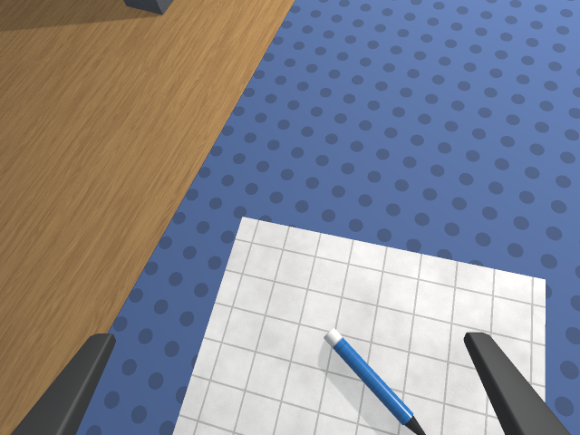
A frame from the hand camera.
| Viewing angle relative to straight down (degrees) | 23° |
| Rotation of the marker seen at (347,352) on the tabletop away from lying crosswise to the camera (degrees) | 48° |
